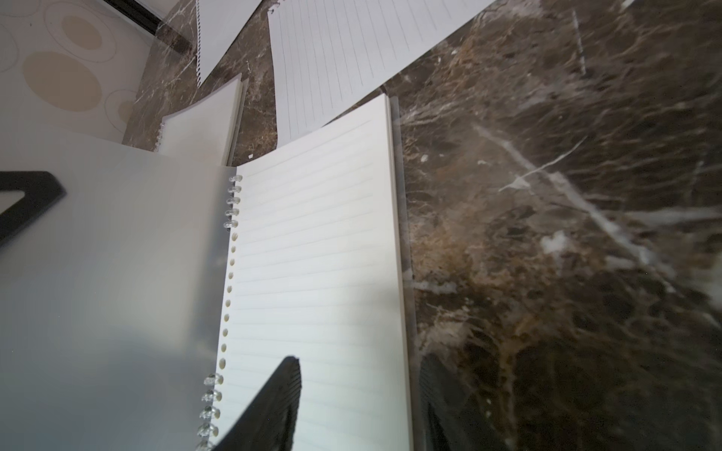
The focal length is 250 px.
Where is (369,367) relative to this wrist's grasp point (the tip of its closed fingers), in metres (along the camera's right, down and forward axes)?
(0.004, 0.015, 0.029)

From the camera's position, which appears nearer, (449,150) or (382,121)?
(449,150)

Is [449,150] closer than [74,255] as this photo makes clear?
Yes

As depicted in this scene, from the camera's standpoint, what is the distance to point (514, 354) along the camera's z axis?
9.6 centimetres

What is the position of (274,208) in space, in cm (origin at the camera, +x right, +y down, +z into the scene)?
(-6.4, -1.2, 19.1)

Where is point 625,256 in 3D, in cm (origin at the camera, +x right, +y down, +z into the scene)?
(9.0, 1.0, 8.5)

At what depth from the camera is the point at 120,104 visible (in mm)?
583

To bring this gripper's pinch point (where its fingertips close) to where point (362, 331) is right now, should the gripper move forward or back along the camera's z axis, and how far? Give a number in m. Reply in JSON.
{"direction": "forward", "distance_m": 0.036}

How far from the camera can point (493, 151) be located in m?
0.116

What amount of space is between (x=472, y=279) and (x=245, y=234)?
0.560 ft

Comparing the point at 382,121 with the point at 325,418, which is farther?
the point at 382,121

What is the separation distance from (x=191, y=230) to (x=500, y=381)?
237mm

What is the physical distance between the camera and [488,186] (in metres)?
0.113

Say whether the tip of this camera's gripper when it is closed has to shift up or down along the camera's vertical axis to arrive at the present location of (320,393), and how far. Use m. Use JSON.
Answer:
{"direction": "down", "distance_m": 0.034}

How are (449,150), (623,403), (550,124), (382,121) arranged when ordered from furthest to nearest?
(382,121) > (449,150) > (550,124) > (623,403)

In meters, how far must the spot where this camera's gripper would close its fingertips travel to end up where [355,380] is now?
0.039

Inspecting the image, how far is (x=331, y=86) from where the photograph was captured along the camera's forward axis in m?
0.189

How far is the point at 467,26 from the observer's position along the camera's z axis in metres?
0.137

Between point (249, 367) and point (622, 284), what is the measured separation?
19.6 cm

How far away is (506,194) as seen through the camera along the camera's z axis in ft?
0.358

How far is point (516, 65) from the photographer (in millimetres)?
119

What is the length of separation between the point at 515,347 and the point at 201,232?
0.775 feet

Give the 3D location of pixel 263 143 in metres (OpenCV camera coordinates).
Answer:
(-0.086, -0.068, 0.225)

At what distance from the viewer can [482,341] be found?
4.02 inches

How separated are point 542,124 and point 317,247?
0.418ft

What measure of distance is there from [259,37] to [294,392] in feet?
1.055

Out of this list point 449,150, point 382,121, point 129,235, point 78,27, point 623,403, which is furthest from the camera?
point 78,27
